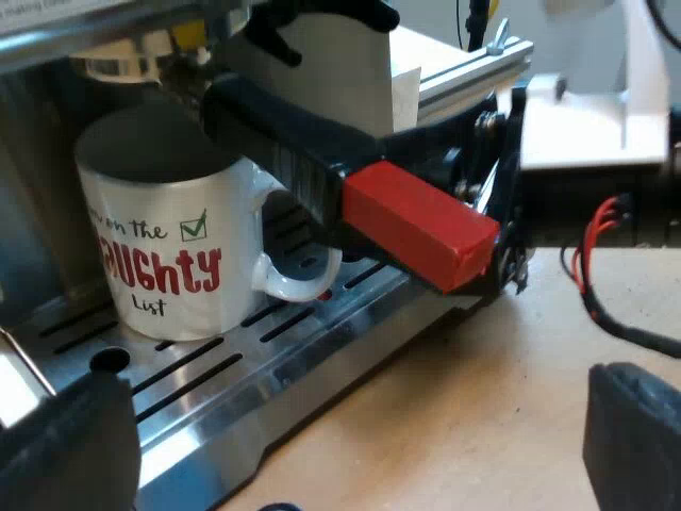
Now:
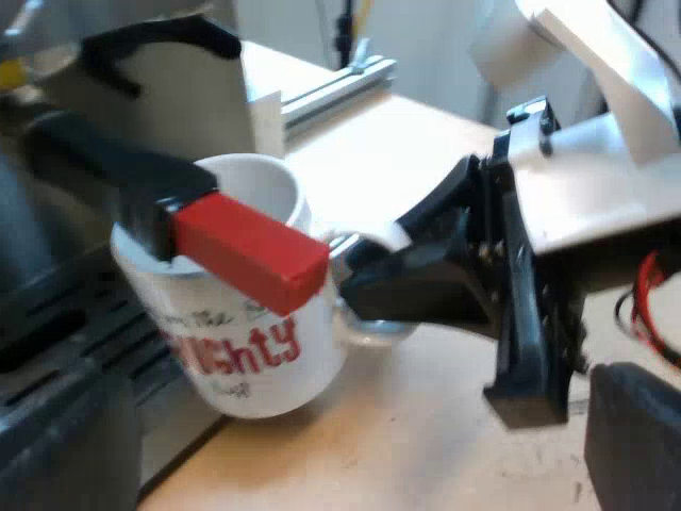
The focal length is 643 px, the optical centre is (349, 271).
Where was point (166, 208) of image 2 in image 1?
[339, 173]
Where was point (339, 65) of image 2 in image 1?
[469, 46]
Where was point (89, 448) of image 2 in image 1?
on the gripper
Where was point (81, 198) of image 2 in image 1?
[252, 159]
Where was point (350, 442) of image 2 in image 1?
[471, 427]
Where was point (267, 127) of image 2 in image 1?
[406, 103]
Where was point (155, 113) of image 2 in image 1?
[305, 84]
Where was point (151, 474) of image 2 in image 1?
[279, 432]
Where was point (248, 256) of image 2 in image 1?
[418, 225]
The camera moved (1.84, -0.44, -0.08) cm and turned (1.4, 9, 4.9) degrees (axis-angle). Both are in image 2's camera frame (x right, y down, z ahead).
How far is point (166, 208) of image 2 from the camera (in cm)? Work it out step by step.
Same point in image 1: (339, 173)
Lens distortion: small
Corrected for the turn = (339, 173) rotated by (-1.4, -9, -4.9) degrees = (229, 193)
Shift in x = 229 - 166 = 63 px
Pixels from centre = 229 - 349 = -120 px
Depth = (focal length × move right - pixels from centre × move ahead) / shift = (643 × 1.84 - (-120) × (-0.08)) / 63 = (1183.12 - 9.6) / 63 = 1173.52 / 63 = 18.6 cm
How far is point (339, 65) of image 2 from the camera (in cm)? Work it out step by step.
Same point in image 1: (469, 46)
Lens distortion: small
Corrected for the turn = (469, 46) rotated by (-1.4, -9, -4.9) degrees = (348, 62)
Shift in x = 348 - 339 = 9 px, too small to triangulate
Estimated depth ≈ 115.9 cm
